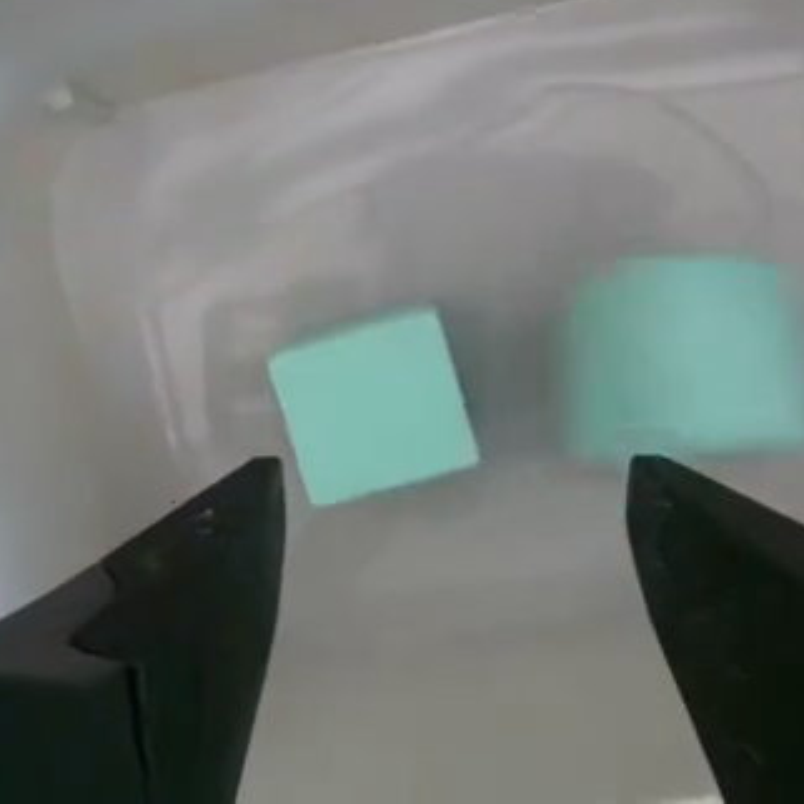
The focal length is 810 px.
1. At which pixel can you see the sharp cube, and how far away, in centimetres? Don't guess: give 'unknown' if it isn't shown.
(371, 407), 14 cm
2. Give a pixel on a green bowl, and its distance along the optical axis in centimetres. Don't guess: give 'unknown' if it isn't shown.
unknown
